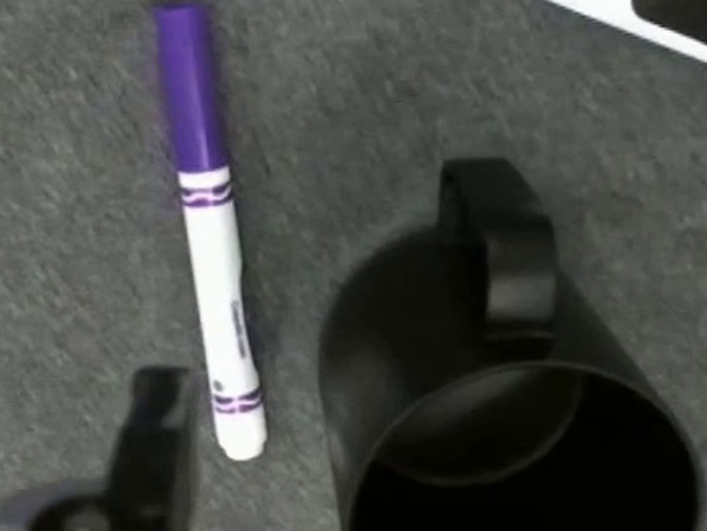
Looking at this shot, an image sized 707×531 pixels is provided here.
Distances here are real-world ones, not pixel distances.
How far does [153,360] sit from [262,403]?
1.47 inches

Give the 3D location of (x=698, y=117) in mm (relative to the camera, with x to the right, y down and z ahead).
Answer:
(100, -43, 349)

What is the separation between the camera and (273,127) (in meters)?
0.341

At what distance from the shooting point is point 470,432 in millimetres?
344

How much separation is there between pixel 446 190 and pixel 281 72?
6.0cm

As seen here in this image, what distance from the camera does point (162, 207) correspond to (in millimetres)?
348

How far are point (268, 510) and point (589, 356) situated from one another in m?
0.156

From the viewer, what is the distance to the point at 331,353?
0.334 m

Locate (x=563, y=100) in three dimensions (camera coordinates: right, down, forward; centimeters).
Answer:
(6.1, -4.8, 34.4)

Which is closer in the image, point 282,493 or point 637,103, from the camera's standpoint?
point 637,103

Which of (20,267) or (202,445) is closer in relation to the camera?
(20,267)

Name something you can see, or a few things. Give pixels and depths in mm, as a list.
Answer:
- purple marker (212, 236): 339 mm
- cup (496, 427): 344 mm

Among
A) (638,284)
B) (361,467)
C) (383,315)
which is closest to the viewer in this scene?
(361,467)

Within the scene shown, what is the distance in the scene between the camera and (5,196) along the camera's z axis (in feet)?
1.124

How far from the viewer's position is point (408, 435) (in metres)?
0.346

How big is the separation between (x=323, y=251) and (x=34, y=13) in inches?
4.24

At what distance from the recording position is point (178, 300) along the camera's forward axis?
359mm

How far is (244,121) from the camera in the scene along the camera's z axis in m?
0.340
